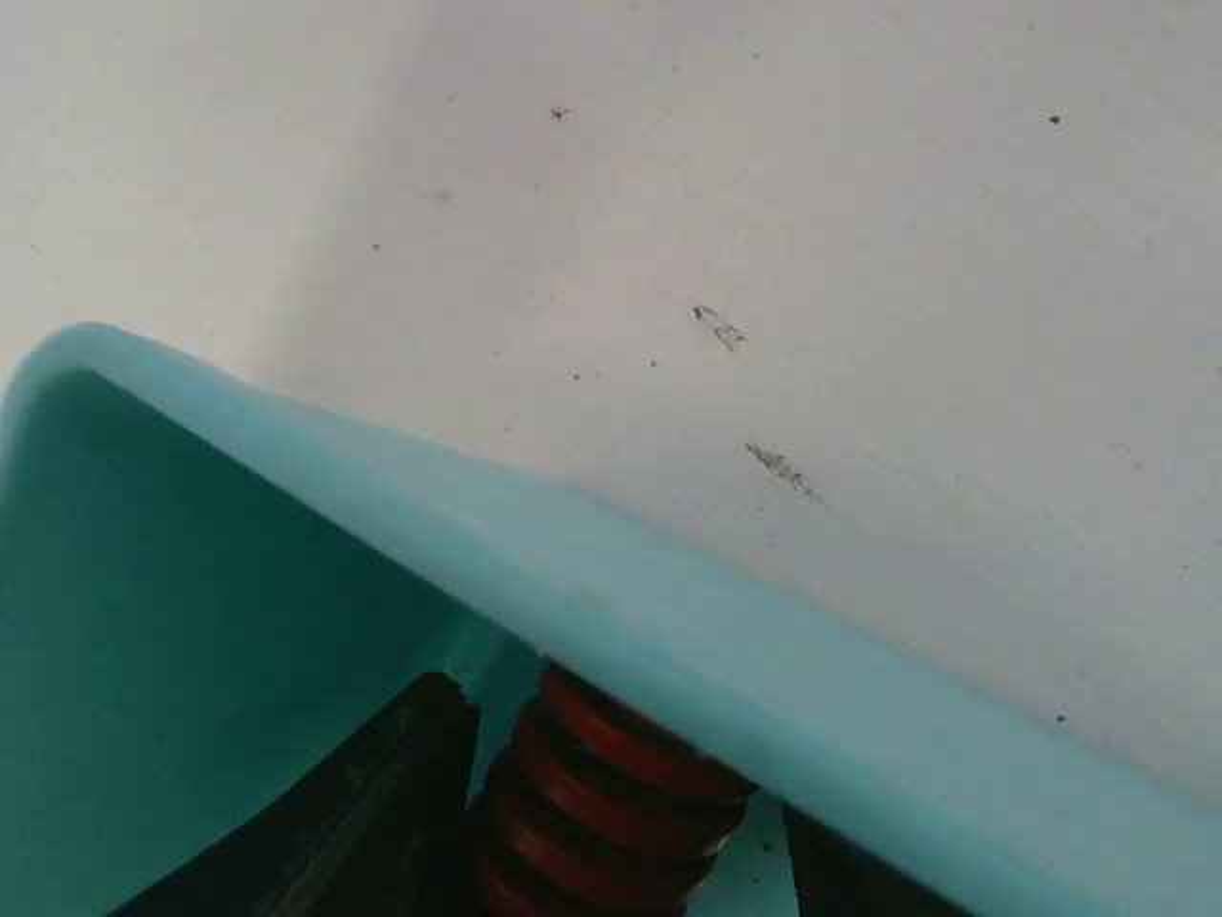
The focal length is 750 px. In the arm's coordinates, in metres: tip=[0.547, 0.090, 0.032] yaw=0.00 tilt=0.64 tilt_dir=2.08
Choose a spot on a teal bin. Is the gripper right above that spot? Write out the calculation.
Teal bin: at (176, 539)
Where the gripper would land: (617, 718)
Offset right in the image ≈ -0.031 m
Offset up in the image ≈ 0.023 m
Image right, in the arm's axes = (cos(yaw), sin(yaw)) = (cos(0.00), sin(0.00)) = (1.000, 0.000)
Image up, in the arm's axes = (-sin(yaw), cos(yaw)) = (0.000, 1.000)
Move = offset right × image right + offset up × image up = -0.031 × (1.000, 0.000) + 0.023 × (0.000, 1.000) = (-0.031, 0.023) m
Goal = tip + move = (0.547, 0.090) + (-0.031, 0.023) = (0.516, 0.113) m
Length of the move = √((-0.031)² + 0.023²) = 0.039 m
Lined up (within 0.02 m)? 0.039 ≥ 0.02, so no
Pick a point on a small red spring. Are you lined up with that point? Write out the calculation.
Small red spring: at (604, 816)
Where the gripper would land: (617, 718)
Offset right in the image ≈ 0.005 m
Offset up in the image ≈ -0.006 m
Image right, in the arm's axes = (cos(yaw), sin(yaw)) = (cos(0.00), sin(0.00)) = (1.000, 0.000)
Image up, in the arm's axes = (-sin(yaw), cos(yaw)) = (0.000, 1.000)
Move = offset right × image right + offset up × image up = 0.005 × (1.000, 0.000) + (-0.006) × (0.000, 1.000) = (0.005, -0.006) m
Goal = tip + move = (0.547, 0.090) + (0.005, -0.006) = (0.552, 0.084) m
Length of the move = √(0.005² + (-0.006)²) = 0.008 m
Lined up (within 0.02 m)? 0.008 < 0.02, so yes
